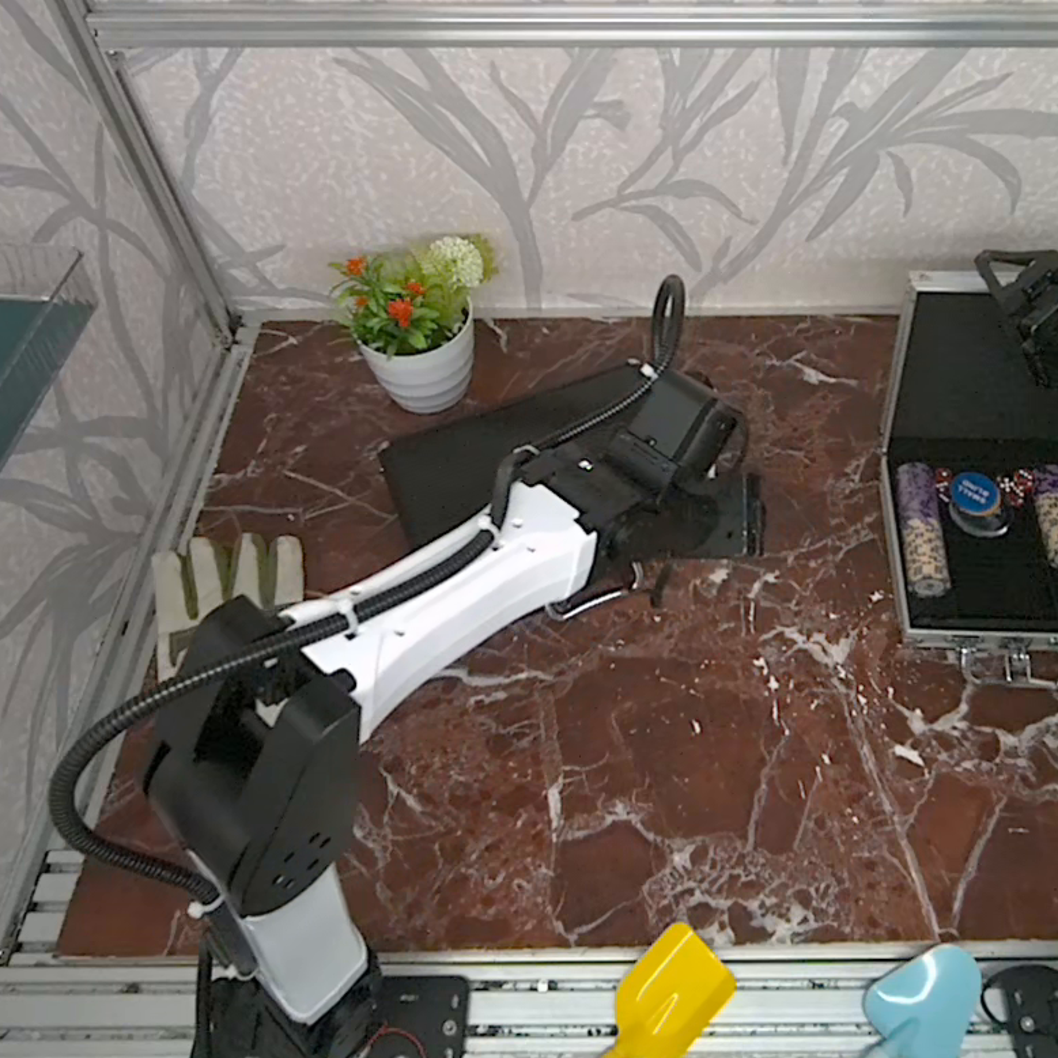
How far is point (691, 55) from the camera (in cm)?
101.3
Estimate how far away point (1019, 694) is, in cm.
92.4
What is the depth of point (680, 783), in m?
0.873
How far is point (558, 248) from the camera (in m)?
1.199
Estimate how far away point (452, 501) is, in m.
1.021
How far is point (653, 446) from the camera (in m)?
0.661
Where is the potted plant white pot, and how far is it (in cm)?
(410, 309), 102.9 cm
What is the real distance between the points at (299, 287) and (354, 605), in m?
0.831
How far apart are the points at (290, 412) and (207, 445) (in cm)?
10.0
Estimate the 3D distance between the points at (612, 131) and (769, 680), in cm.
59.1
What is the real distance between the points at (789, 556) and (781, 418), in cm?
18.1
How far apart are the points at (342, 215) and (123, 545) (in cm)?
43.1
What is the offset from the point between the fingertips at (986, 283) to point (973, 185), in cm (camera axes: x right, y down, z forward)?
5.0, -13.6, 20.0
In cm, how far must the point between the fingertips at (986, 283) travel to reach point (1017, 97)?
24.8
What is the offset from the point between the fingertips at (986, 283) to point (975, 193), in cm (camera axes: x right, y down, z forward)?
5.7, -12.9, 21.0
